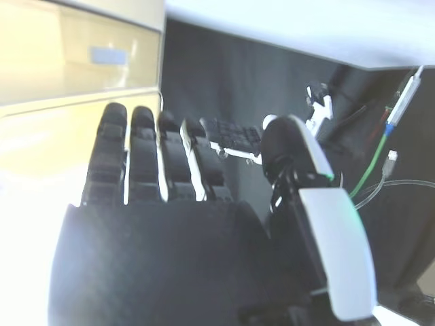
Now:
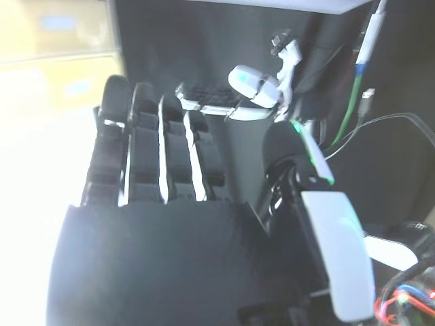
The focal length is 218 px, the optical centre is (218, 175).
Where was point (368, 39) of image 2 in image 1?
[403, 99]
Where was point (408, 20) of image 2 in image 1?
[430, 79]
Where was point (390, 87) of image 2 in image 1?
[403, 141]
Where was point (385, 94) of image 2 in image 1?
[398, 146]
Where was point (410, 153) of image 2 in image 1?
[414, 206]
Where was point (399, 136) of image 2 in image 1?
[406, 188]
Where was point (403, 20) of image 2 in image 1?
[425, 78]
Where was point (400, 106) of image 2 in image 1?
[411, 159]
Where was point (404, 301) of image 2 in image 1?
out of view
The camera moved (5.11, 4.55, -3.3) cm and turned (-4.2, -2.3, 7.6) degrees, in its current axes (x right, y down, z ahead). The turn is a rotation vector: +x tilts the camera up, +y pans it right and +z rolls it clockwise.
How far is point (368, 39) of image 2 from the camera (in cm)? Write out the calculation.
Same point in image 1: (403, 99)
Lens distortion: too large to triangulate
Depth: about 38.3 cm
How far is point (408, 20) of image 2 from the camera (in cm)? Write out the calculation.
Same point in image 1: (430, 79)
Lens distortion: too large to triangulate
Depth: about 57.8 cm
